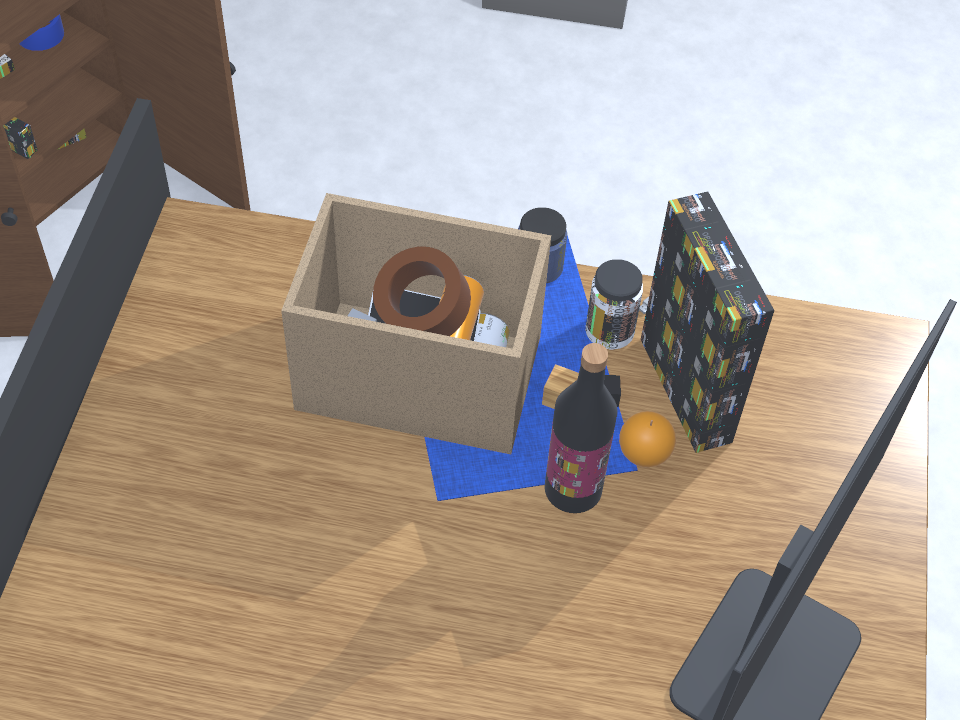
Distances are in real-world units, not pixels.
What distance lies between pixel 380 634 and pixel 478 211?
1460mm

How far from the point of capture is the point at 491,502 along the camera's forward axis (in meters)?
1.923

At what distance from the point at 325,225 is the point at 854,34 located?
6.513 feet

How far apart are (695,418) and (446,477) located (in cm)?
33.7

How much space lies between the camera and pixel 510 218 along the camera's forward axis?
3103mm

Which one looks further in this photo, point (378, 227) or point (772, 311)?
point (378, 227)

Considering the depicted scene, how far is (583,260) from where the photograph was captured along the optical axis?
3043 millimetres

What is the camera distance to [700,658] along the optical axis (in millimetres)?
1793

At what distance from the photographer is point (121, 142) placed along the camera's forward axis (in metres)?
2.017

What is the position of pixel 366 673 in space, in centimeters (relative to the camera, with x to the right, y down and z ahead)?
(-13.7, 37.8, 177.9)

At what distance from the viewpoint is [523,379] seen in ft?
6.285

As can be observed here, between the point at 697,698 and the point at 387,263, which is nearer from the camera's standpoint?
the point at 697,698

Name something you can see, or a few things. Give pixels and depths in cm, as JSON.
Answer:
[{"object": "box", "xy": [704, 321], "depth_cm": 182.7}]

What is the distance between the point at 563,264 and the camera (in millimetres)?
2131

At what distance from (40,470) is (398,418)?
0.463m

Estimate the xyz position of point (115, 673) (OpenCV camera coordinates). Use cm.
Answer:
(-43.7, 37.5, 176.9)

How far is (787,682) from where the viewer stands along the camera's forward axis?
70.03 inches

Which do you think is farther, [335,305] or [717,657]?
[335,305]
